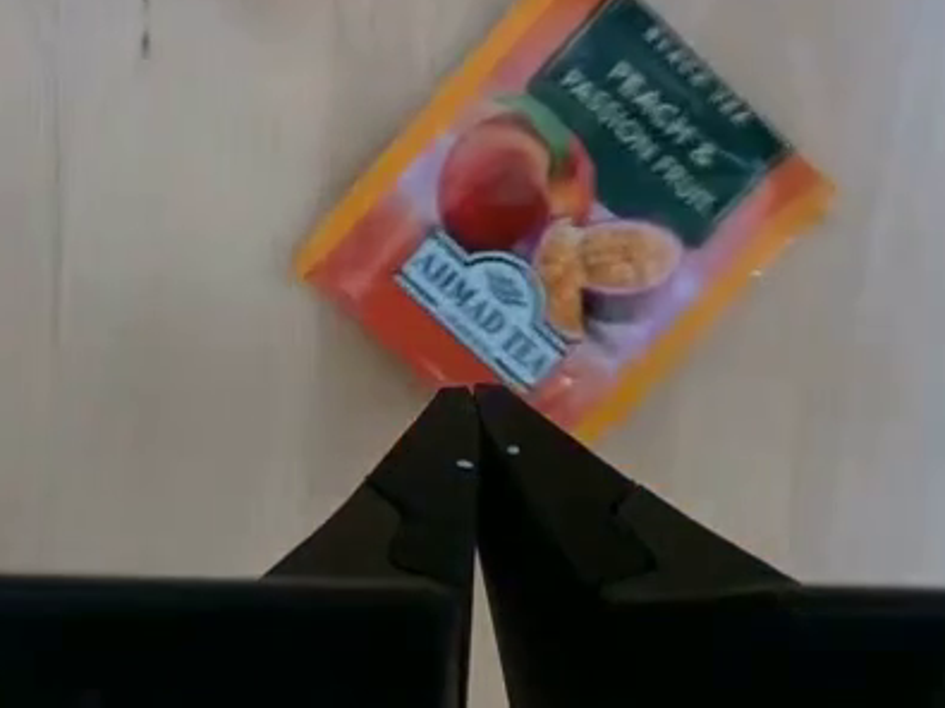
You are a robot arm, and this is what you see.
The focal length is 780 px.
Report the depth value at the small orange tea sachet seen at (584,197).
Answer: approximately 141mm
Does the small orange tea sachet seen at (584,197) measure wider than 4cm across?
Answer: yes
